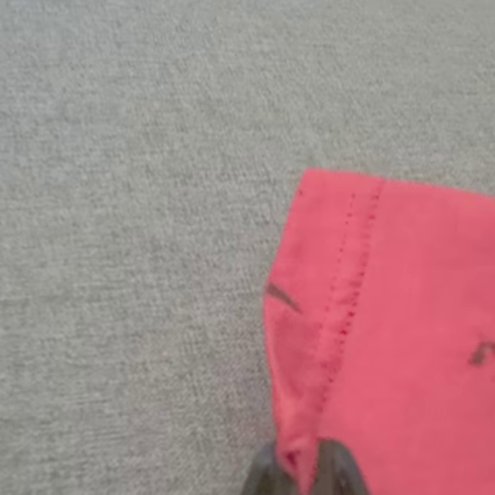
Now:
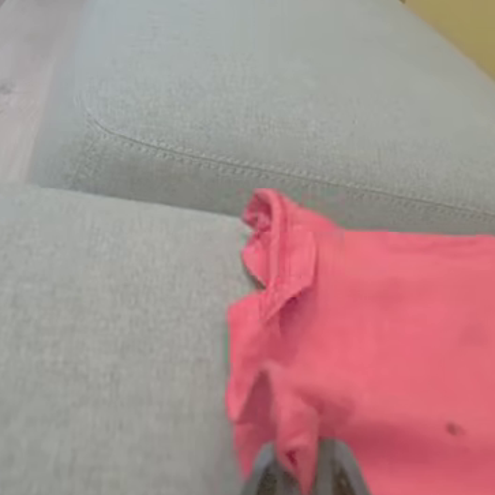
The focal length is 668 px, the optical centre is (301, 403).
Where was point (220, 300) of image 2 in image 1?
[36, 35]
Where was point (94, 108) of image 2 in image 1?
out of view
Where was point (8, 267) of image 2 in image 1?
out of view
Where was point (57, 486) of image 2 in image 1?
out of view
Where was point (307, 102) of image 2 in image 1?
out of view
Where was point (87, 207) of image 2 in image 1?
out of view
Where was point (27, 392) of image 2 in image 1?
out of view
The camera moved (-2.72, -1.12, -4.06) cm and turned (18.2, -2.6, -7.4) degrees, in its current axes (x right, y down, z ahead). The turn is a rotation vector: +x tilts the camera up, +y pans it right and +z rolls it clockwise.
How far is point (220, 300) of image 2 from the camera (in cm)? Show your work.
In image 1: (36, 35)
Lens distortion: too large to triangulate
Estimated depth ≈ 27.0 cm
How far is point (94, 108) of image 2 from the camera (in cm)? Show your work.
In image 1: out of view, so can't triangulate
Estimated depth ≈ 50.3 cm
